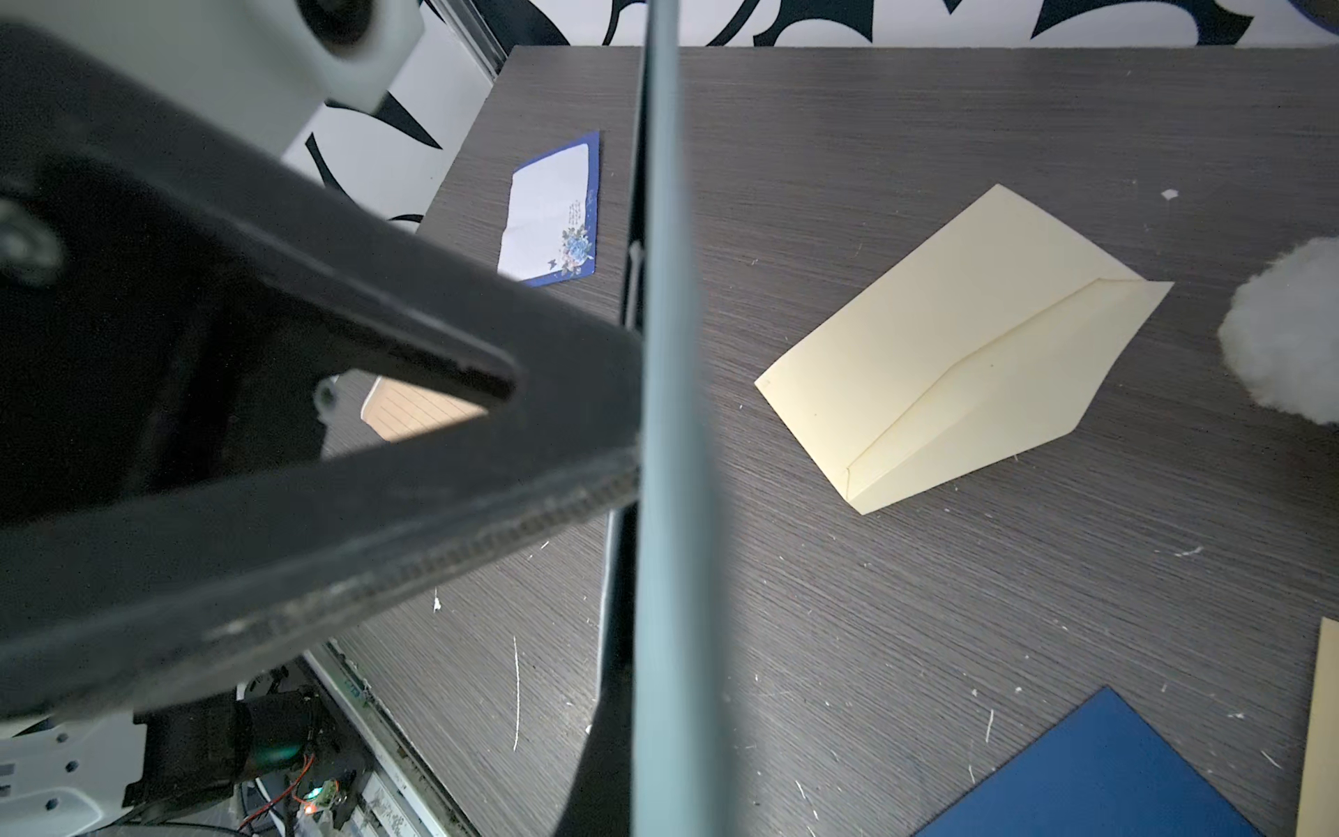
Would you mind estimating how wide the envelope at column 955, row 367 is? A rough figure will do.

15 cm

